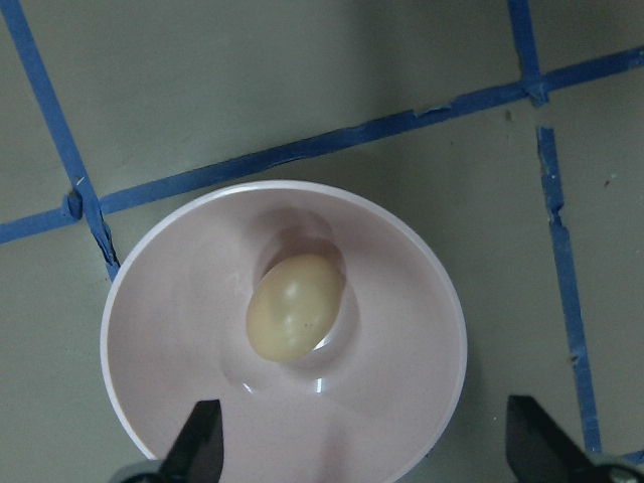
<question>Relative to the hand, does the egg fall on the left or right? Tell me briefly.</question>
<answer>Measured against the claw, the egg lies left.</answer>
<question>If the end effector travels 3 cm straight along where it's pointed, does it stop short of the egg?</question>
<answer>Yep.</answer>
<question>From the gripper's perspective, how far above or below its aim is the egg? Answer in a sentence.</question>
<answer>On the wrist cam picture, the egg is away from where the fingers aim, vertically, by 2.2 cm up.</answer>
